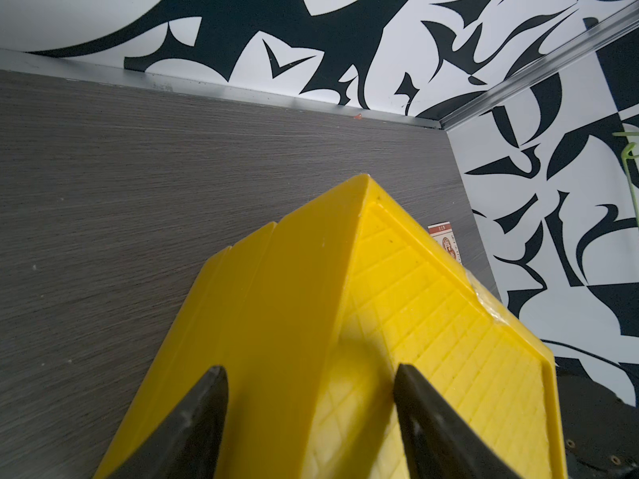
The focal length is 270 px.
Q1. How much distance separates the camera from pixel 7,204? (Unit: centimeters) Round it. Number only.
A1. 20

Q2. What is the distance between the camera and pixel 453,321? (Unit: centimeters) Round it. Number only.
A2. 12

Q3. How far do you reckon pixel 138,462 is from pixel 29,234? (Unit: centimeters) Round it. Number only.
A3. 24

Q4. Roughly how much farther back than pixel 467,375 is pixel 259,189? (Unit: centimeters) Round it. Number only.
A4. 22

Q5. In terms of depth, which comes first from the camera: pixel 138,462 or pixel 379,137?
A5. pixel 138,462

